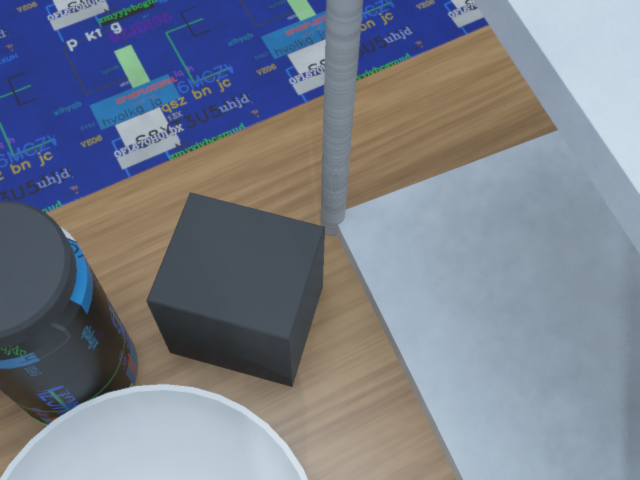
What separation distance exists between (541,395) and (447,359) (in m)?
0.06

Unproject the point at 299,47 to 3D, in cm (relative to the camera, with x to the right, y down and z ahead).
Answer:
(-3.3, -31.2, 136.5)

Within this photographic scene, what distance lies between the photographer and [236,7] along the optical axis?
1.40 m

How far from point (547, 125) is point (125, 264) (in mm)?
294

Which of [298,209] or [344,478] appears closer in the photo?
[344,478]

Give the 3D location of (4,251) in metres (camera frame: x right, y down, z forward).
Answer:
(-0.134, 0.005, 0.358)

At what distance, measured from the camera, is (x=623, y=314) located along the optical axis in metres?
0.49

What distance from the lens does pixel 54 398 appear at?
414mm

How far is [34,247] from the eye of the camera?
35.9cm

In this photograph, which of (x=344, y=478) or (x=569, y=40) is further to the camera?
(x=344, y=478)

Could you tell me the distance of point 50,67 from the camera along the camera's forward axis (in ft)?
4.40

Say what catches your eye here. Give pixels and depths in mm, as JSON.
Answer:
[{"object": "box", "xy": [239, 288], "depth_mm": 425}]

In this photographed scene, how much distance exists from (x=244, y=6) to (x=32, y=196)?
469 millimetres

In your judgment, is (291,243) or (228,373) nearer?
(291,243)

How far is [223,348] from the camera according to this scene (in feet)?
1.50

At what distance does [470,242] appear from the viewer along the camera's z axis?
1.688 feet

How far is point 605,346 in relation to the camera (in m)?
0.49

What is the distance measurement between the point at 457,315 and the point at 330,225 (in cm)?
9.5
